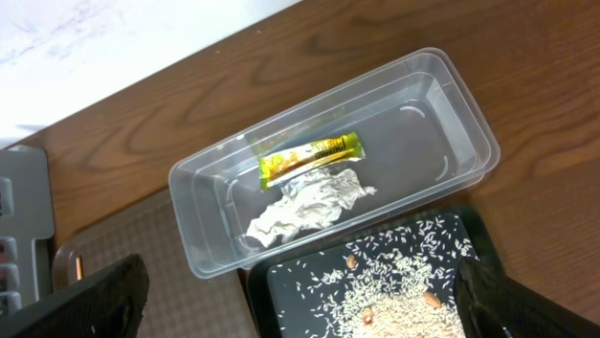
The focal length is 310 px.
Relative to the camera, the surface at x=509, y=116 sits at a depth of 37 cm.
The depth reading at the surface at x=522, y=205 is 35 cm.
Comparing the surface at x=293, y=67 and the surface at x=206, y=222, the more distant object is the surface at x=293, y=67.
